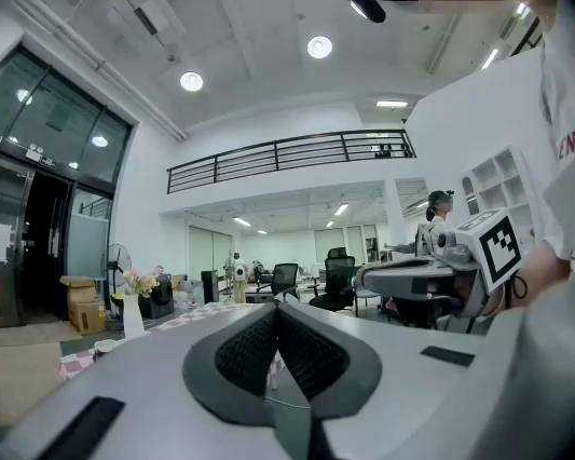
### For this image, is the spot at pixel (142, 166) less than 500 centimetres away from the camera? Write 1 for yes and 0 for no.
1

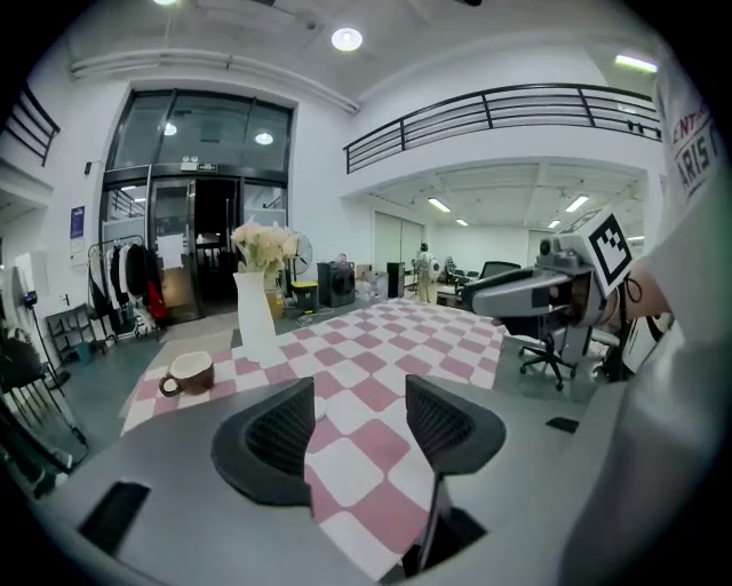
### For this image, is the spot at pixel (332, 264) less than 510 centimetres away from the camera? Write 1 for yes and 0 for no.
1

